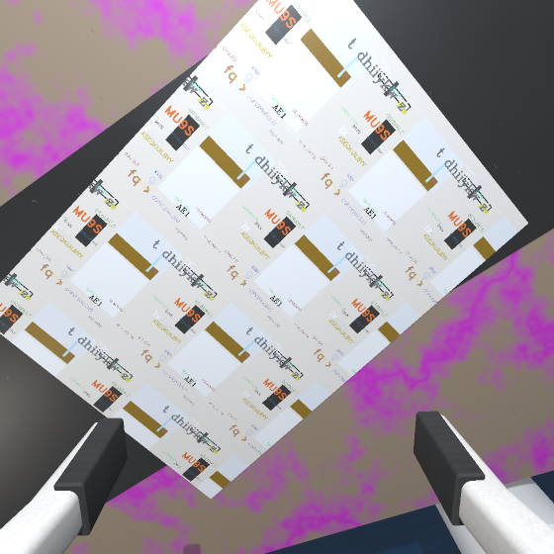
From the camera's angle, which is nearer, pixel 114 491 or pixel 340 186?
pixel 340 186

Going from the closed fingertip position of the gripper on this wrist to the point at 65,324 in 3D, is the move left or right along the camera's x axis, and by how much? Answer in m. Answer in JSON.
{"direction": "left", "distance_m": 0.137}

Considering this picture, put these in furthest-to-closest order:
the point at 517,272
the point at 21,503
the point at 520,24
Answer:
the point at 21,503 → the point at 517,272 → the point at 520,24

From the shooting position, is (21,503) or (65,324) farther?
(21,503)

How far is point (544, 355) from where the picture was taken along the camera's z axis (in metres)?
0.288

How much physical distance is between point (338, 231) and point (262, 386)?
11.9cm

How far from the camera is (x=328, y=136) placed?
0.243 m

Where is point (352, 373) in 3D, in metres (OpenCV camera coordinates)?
(0.053, 0.068, 0.283)

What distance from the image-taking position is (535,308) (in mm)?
278

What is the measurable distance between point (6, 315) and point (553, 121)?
1.198ft

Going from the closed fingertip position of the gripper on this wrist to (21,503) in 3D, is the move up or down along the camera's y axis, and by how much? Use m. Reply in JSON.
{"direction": "down", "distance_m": 0.122}

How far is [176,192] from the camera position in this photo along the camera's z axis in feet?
0.811

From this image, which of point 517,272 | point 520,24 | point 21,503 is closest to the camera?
point 520,24

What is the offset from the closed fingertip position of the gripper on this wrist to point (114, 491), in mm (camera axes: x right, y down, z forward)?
(-119, 114, 184)

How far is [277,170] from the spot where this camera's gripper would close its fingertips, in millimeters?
172

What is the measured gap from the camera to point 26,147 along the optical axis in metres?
0.238

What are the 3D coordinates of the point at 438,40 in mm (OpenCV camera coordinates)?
(93, -137, 233)

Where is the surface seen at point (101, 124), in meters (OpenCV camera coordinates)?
(-0.103, -0.090, 0.236)

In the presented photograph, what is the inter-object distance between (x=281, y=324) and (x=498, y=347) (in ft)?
0.507

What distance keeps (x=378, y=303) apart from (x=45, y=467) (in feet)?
0.870

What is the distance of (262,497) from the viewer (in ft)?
1.008

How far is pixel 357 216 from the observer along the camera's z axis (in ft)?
0.839

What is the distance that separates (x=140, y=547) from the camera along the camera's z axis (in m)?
0.314

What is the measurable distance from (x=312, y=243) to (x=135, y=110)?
0.432 feet

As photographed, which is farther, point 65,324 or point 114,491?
point 114,491

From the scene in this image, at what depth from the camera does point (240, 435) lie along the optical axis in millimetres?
292

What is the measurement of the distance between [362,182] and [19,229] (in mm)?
214
